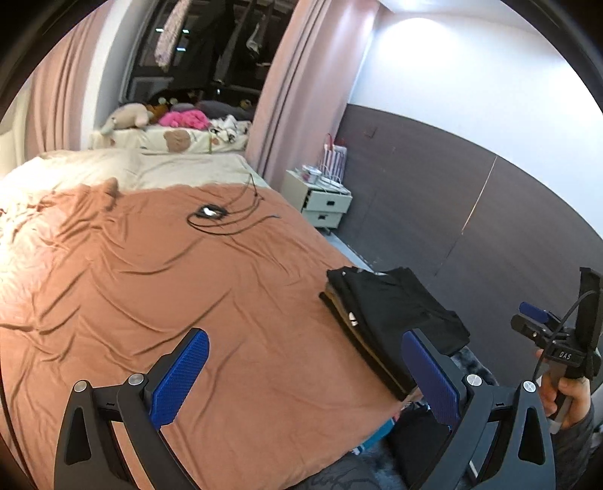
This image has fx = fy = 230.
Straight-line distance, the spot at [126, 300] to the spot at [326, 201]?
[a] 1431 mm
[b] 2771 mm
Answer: a
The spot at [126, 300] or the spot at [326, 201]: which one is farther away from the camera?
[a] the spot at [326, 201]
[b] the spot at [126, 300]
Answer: a
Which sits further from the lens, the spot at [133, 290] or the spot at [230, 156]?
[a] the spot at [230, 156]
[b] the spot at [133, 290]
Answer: a
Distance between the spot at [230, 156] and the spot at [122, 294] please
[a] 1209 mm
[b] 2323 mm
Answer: a
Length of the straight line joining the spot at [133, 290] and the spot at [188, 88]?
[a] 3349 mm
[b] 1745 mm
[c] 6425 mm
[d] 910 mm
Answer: b
